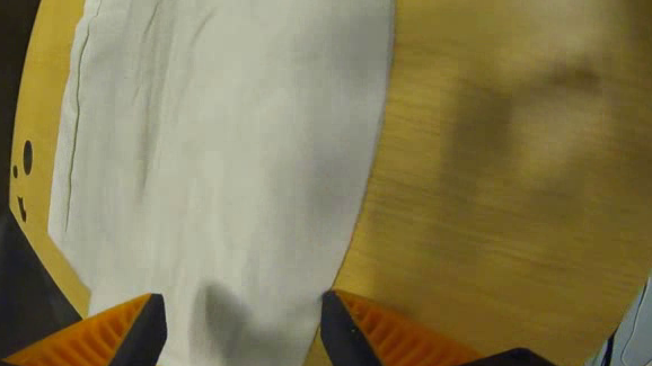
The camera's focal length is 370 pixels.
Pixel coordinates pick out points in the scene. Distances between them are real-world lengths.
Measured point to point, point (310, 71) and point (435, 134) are 6.5 cm apart.
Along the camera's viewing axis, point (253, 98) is 17.1 cm out.
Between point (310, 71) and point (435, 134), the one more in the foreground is point (435, 134).
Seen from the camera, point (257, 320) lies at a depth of 17.5 cm.
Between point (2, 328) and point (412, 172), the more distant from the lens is point (2, 328).
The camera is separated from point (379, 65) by 13.8 cm.
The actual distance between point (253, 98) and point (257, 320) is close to 13.0 cm.
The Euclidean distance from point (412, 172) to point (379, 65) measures 5.0 cm.
